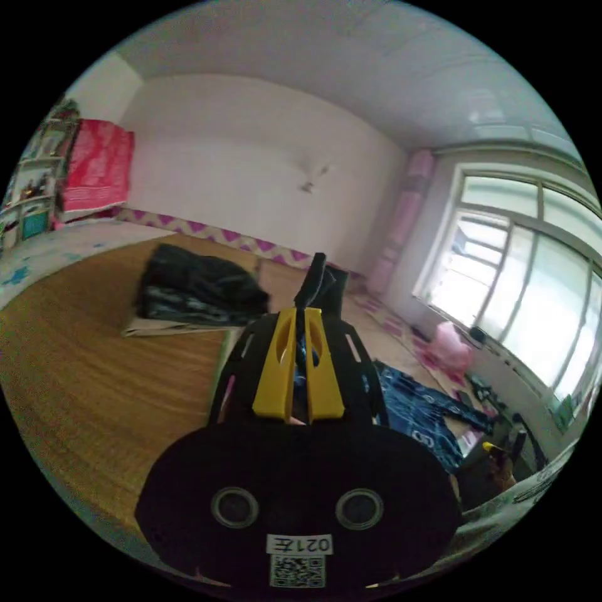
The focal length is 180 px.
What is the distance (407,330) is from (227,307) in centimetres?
195.1

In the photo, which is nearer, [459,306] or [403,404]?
[403,404]

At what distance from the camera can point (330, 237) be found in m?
2.665

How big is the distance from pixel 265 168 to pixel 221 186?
669mm

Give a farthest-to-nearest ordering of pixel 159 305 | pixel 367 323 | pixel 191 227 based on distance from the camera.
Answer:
1. pixel 191 227
2. pixel 367 323
3. pixel 159 305

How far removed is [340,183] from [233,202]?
1.604m

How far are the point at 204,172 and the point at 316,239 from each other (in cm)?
199.4

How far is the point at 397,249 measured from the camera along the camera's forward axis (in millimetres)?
2471

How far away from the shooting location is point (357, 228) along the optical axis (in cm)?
265.7

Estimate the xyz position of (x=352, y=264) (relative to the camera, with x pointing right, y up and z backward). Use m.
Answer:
(0.835, 0.717, -2.932)

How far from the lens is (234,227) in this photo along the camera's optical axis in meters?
2.344

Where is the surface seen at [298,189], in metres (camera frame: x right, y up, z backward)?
(-0.078, 1.698, -2.235)

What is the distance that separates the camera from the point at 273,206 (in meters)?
2.304

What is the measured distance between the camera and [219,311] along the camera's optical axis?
692 mm

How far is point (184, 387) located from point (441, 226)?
3.030m

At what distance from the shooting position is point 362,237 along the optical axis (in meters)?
2.740

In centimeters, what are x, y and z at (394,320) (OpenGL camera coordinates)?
(114.2, -16.9, -206.2)

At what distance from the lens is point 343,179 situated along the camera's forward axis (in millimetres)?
2243

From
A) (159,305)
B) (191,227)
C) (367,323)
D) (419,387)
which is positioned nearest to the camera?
(159,305)

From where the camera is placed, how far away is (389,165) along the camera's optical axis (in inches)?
85.51

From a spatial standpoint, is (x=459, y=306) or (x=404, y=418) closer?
(x=404, y=418)

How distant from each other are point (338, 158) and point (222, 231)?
6.764 ft
